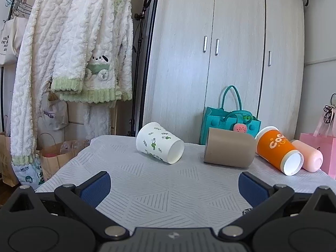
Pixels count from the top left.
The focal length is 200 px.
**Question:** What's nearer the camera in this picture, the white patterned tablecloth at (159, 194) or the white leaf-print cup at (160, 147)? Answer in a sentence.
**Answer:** It looks like the white patterned tablecloth is nearer.

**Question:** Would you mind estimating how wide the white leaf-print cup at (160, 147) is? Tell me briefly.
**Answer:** 60 mm or so.

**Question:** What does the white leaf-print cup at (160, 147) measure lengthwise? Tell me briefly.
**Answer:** Approximately 102 mm.

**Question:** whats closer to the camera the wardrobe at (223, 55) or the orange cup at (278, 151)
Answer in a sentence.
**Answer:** The orange cup is nearer.

